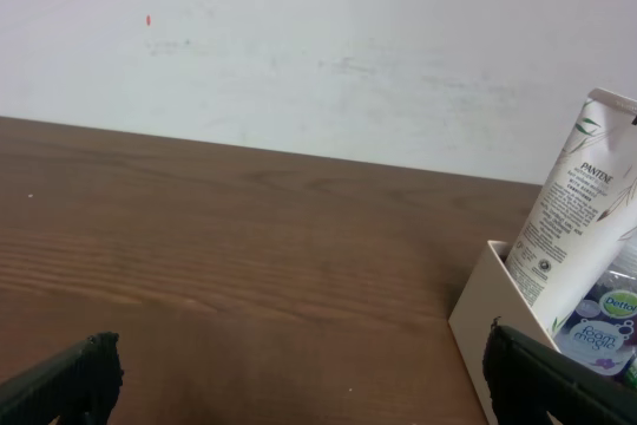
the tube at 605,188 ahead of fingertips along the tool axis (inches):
5
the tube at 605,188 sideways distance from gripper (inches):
right: 7
